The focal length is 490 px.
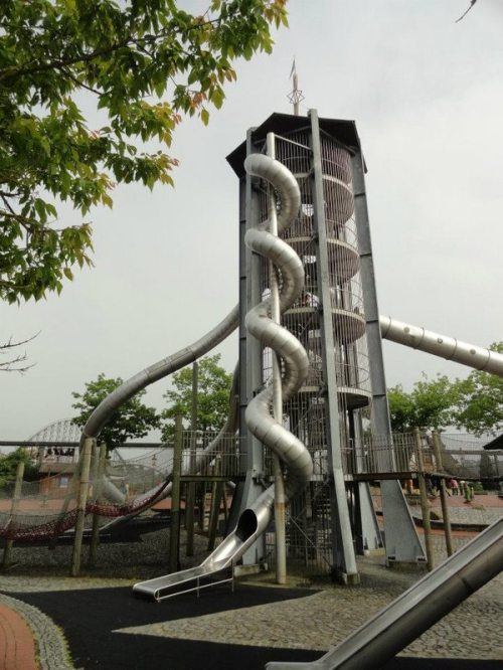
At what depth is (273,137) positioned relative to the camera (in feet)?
54.9

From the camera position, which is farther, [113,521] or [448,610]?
[113,521]

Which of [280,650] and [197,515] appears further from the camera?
[197,515]

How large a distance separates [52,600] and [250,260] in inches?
452

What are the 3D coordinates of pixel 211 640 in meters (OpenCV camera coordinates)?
(-0.58, 4.48, 7.17)

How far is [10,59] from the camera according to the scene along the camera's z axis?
157 inches

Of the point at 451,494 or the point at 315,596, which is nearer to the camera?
the point at 315,596

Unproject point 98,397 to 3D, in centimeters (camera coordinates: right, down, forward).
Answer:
(-1197, 490, 3812)

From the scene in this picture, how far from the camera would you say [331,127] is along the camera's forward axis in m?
18.5

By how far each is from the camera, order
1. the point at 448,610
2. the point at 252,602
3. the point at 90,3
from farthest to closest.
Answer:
1. the point at 252,602
2. the point at 90,3
3. the point at 448,610

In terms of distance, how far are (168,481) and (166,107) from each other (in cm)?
1163

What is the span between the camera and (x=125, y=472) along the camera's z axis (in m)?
15.3

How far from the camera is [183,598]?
10570 millimetres

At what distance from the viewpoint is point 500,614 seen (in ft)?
29.3

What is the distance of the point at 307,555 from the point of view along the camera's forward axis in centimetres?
1511

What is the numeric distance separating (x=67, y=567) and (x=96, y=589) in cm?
377

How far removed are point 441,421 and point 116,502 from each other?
30986 millimetres

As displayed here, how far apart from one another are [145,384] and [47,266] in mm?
17599

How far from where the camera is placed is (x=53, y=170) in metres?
4.45

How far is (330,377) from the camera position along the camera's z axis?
14516mm

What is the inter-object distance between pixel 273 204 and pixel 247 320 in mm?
4063

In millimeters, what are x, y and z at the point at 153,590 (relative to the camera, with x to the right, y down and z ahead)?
(-2043, 5312, 10180)

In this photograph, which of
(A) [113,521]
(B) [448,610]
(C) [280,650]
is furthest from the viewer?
(A) [113,521]
